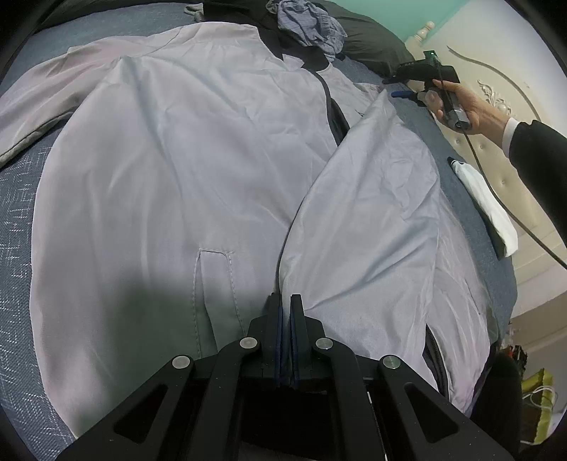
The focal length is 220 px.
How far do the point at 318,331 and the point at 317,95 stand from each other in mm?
247

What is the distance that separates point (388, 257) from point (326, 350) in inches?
4.49

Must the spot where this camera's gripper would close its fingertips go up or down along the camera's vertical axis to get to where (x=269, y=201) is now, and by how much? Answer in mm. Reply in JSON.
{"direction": "up", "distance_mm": 58}

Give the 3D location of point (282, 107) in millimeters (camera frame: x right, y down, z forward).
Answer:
(-2, -124, 181)

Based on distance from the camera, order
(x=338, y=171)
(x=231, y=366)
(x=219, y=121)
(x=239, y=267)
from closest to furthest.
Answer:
(x=231, y=366)
(x=239, y=267)
(x=219, y=121)
(x=338, y=171)

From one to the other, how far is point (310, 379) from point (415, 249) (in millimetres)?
164

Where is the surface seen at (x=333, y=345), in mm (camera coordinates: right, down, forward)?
(20, 43, 78)

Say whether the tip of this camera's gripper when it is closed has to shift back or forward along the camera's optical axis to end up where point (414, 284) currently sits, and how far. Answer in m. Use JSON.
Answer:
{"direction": "forward", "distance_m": 0.033}

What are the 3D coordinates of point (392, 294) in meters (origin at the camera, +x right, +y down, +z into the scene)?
(0.084, 0.044, 0.151)

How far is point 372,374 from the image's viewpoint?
0.07 m

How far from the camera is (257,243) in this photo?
0.406 ft

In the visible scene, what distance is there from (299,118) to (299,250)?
0.434 feet

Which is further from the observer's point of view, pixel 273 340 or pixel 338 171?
pixel 338 171

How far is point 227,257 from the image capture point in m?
0.11

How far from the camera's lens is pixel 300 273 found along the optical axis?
128mm

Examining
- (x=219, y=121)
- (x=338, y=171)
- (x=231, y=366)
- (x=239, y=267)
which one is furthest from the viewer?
(x=338, y=171)

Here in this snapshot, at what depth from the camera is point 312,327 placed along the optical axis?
0.09 m

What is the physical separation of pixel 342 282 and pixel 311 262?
2.6 centimetres

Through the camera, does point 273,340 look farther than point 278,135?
No

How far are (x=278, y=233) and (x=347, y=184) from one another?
79 mm

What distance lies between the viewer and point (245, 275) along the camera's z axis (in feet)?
0.38

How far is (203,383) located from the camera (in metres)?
0.06

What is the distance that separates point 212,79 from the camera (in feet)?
0.51

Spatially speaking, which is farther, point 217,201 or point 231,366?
point 217,201

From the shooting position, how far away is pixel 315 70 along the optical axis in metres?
0.32

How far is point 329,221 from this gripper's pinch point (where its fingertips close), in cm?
6.1

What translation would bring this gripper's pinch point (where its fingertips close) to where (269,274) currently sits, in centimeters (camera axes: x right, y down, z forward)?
(-0.8, -1.5, -0.9)
